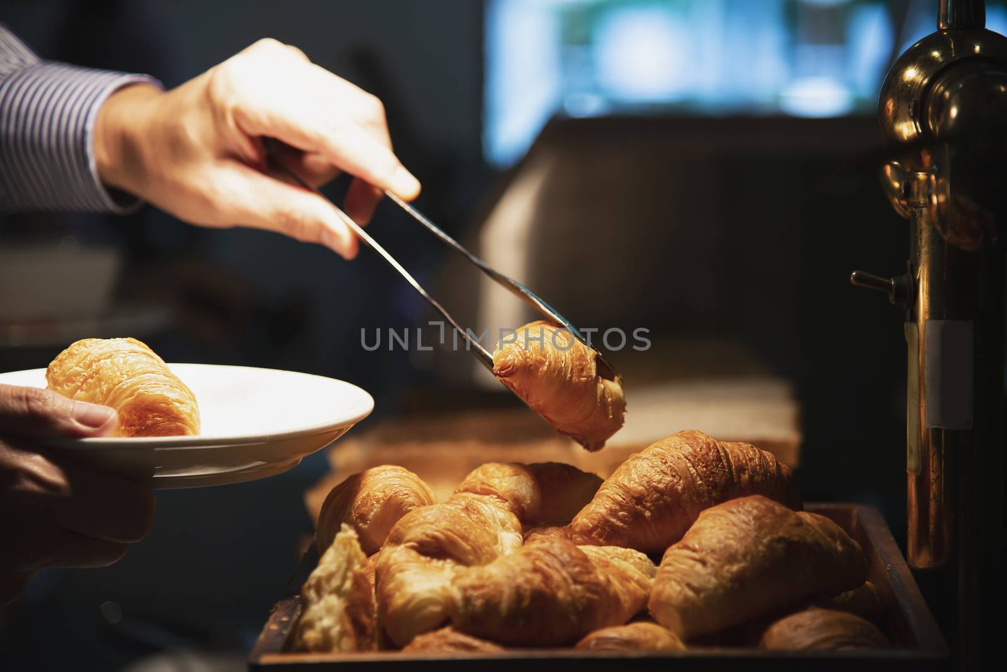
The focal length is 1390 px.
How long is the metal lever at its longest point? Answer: roughly 3.4 cm
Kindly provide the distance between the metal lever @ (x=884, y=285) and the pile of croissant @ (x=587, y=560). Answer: roughly 23.6 cm
